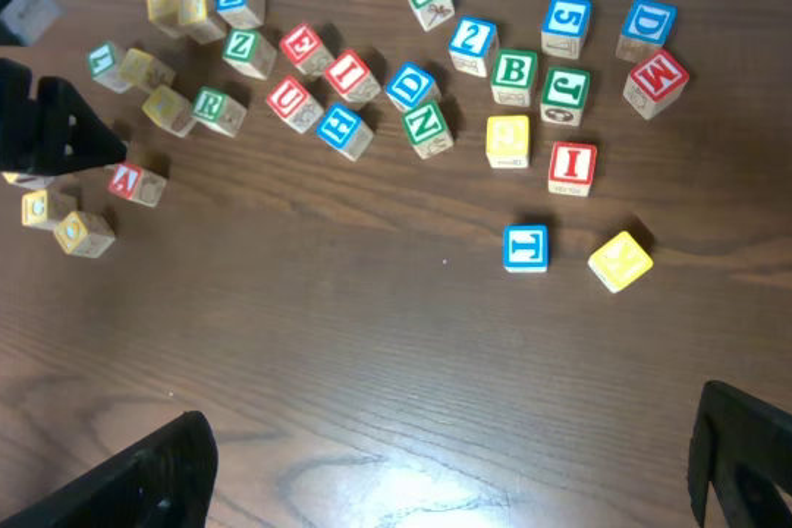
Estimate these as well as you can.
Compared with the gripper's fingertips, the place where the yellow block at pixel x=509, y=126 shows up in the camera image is higher.
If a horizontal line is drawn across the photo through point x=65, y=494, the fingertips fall above it.
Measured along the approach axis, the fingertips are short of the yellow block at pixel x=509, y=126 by 28.7 centimetres.
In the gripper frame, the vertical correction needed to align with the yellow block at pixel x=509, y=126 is 1.6 centimetres up.
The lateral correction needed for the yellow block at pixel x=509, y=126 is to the right.
